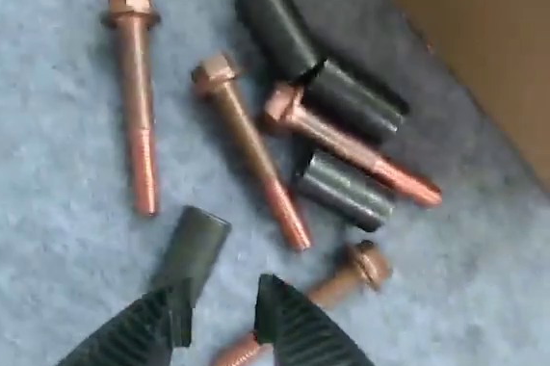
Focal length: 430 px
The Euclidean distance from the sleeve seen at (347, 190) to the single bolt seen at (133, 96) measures 0.080 meters.
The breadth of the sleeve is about 0.016 meters.
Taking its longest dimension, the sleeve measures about 0.038 meters.
